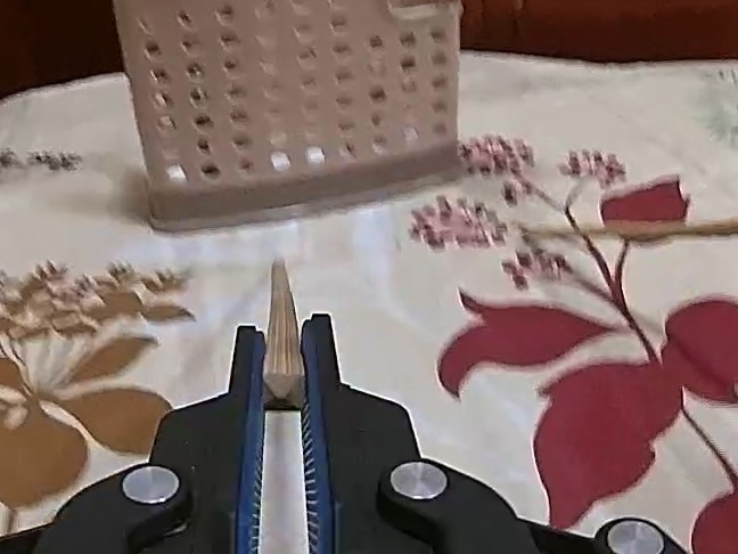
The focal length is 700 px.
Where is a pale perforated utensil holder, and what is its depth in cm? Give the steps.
Location: (288, 62)
Opposite edges: (132, 97), (458, 43)
Apparent size = √((458 − 132)² + (97 − 43)²) = 330 px
True size ≈ 17.8 cm
Distance from the camera = focal length × true size ÷ apparent size = 700 × 17.8 ÷ 330 = 37.8 cm
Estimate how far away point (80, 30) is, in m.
1.05
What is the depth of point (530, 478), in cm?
20.8
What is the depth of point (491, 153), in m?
0.43
